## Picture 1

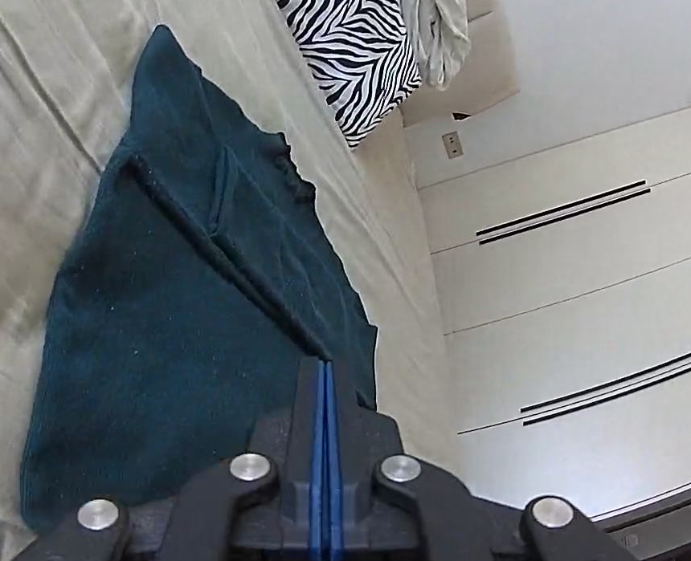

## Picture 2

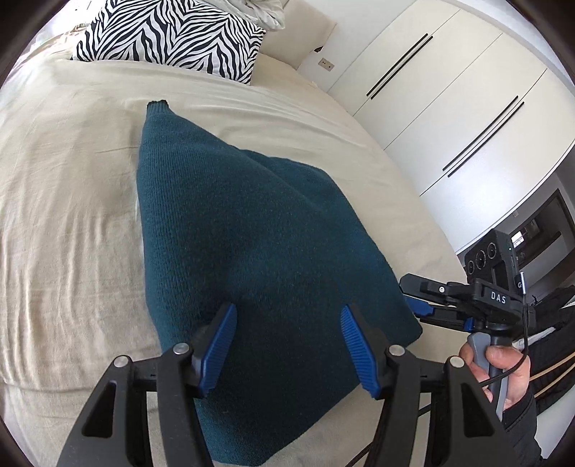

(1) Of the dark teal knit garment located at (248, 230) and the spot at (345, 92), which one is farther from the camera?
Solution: The spot at (345, 92)
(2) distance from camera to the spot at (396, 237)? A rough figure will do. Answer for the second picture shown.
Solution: 36 cm
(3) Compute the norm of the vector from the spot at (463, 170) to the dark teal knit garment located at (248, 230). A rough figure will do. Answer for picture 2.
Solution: 169 cm
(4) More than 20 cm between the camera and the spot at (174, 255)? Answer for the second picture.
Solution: No
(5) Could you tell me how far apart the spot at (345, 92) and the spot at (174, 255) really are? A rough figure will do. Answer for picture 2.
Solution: 228 cm
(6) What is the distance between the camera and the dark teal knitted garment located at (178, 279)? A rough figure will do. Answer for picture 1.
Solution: 33 cm
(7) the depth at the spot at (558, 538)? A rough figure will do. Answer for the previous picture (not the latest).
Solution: 6 cm
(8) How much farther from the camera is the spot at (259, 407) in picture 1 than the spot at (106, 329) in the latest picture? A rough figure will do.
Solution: 29 cm
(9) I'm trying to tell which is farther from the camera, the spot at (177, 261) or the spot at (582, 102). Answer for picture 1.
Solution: The spot at (582, 102)
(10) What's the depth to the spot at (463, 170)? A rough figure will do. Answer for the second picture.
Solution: 111 cm
